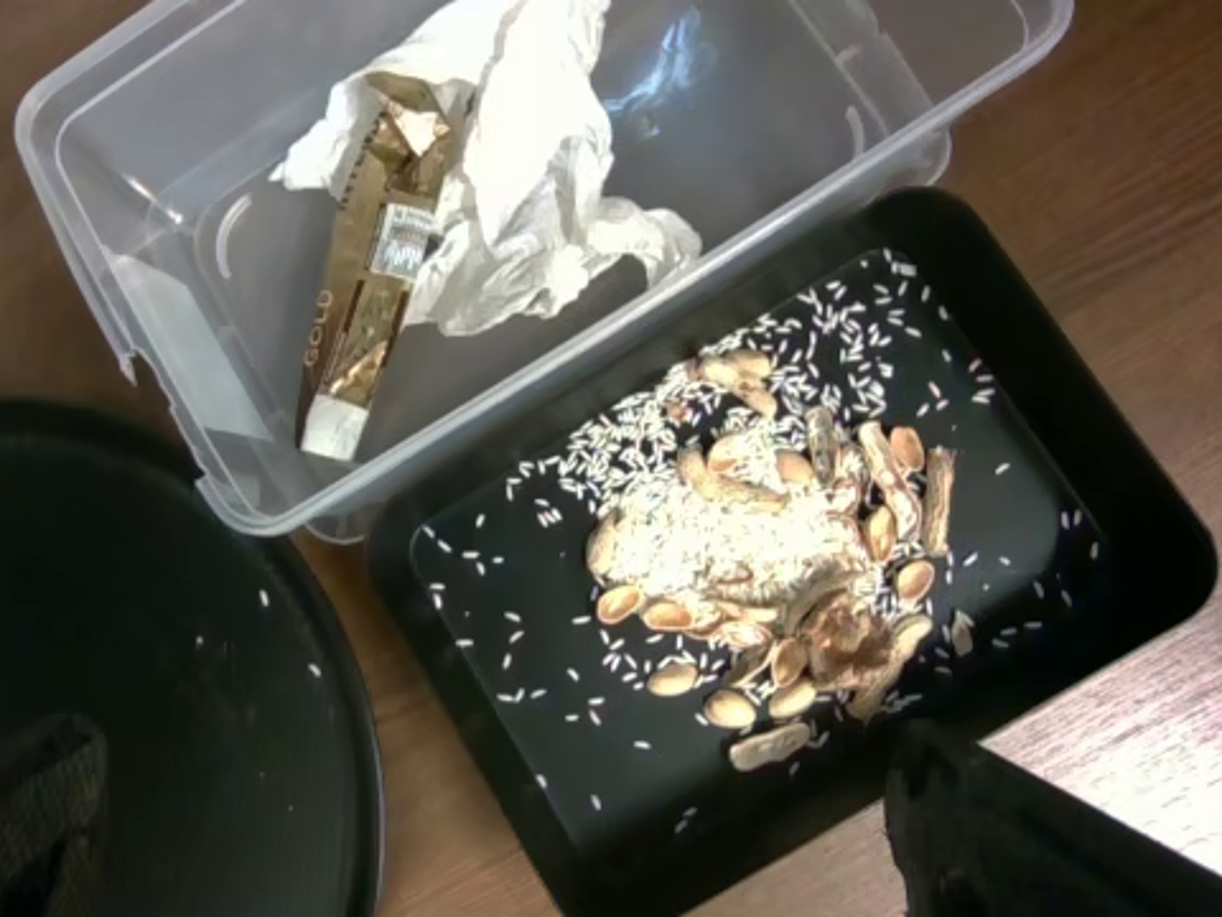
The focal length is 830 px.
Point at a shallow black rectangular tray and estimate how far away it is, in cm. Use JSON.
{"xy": [647, 826], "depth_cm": 33.7}
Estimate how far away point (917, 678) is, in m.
0.330
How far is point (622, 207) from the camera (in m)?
0.346
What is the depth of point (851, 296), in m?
0.350
